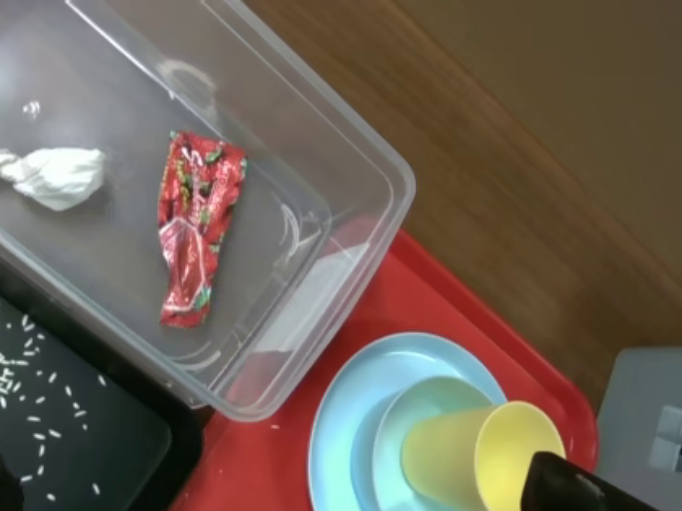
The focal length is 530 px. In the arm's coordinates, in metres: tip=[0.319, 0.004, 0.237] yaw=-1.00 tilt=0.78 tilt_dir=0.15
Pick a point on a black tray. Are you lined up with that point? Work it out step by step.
Black tray: pixel (135, 451)
Where the gripper would land if lowered straight down: (116, 438)
Error right in the picture ≈ 0.012 m
Error up in the picture ≈ -0.008 m
Picture right, in the arm's axes = (cos(yaw), sin(yaw)) = (cos(-1.00), sin(-1.00)) = (0.540, -0.841)
Picture up, in the arm's axes = (-sin(yaw), cos(yaw)) = (0.841, 0.540)
Move = error right × picture right + error up × picture up = 0.012 × (0.540, -0.841) + (-0.008) × (0.841, 0.540) = (0.000, -0.014) m
Goal = tip + move = (0.319, 0.004) + (0.000, -0.014) = (0.319, -0.010) m
Length of the move = √(0.000² + (-0.014)²) = 0.014 m
Lined up (within 0.02 m)? 0.014 < 0.02, so yes
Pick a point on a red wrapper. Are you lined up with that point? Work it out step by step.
Red wrapper: pixel (203, 172)
Where the gripper would land if lowered straight down: (116, 438)
Error right in the picture ≈ 0.041 m
Error up in the picture ≈ 0.175 m
Picture right, in the arm's axes = (cos(yaw), sin(yaw)) = (cos(-1.00), sin(-1.00)) = (0.540, -0.841)
Picture up, in the arm's axes = (-sin(yaw), cos(yaw)) = (0.841, 0.540)
Move = error right × picture right + error up × picture up = 0.041 × (0.540, -0.841) + 0.175 × (0.841, 0.540) = (0.169, 0.060) m
Goal = tip + move = (0.319, 0.004) + (0.169, 0.060) = (0.488, 0.064) m
Length of the move = √(0.169² + 0.060²) = 0.179 m
Lined up (within 0.02 m)? 0.179 ≥ 0.02, so no
